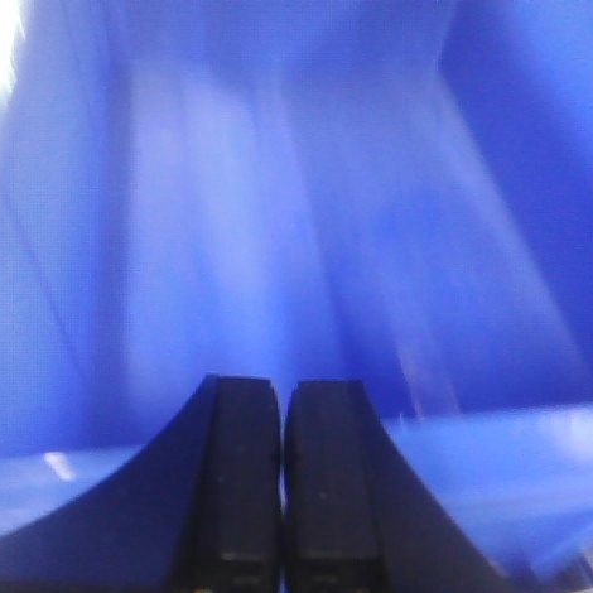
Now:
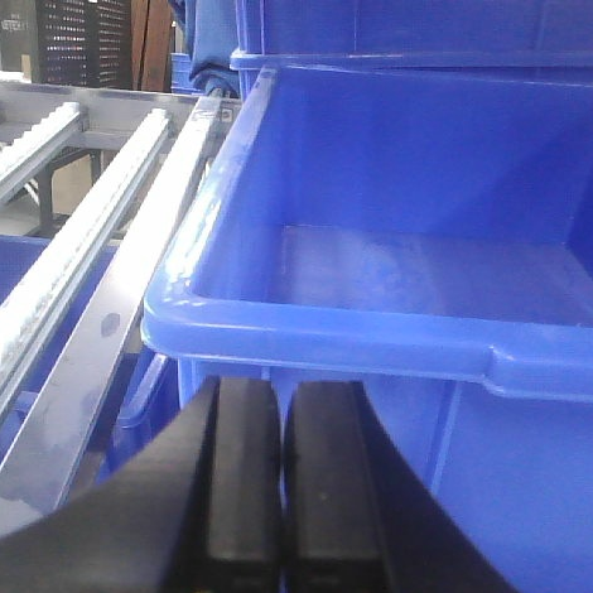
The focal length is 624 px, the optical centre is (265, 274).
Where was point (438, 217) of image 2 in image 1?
[299, 48]
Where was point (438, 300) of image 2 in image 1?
[300, 169]
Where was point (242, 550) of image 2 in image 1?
moved
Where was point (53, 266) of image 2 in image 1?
out of view
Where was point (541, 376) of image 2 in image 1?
hidden
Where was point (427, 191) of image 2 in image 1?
[283, 18]
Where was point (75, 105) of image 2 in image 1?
out of view
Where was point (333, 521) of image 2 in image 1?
on the gripper
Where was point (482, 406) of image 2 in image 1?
hidden
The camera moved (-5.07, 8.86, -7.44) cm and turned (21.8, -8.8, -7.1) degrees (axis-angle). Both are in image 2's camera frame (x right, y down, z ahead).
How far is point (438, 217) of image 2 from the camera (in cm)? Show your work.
Match in image 1: (299, 48)
Lens distortion: small
With the camera's turn undone = (299, 48) rotated by (-21.8, 8.8, 7.1) degrees = (405, 304)
Parallax in y = 304 - 217 = 87 px
Pixels from centre = 304 - 274 = 30 px
Depth = (focal length × move down - pixels from centre × move ahead) / parallax = (624 × 8.86 - 30 × (-7.44)) / 87 = (5528.64 - (-223.2)) / 87 = 5751.84 / 87 = 66.1 cm
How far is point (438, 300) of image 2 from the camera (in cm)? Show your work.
Match in image 1: (300, 169)
Lens distortion: small
With the camera's turn undone = (300, 169) rotated by (-21.8, 8.8, 7.1) degrees = (398, 421)
Parallax in y = 421 - 300 = 121 px
Pixels from centre = 421 - 274 = 147 px
Depth = (focal length × move down - pixels from centre × move ahead) / parallax = (624 × 8.86 - 147 × (-7.44)) / 121 = (5528.64 - (-1093.68)) / 121 = 6622.32 / 121 = 54.7 cm
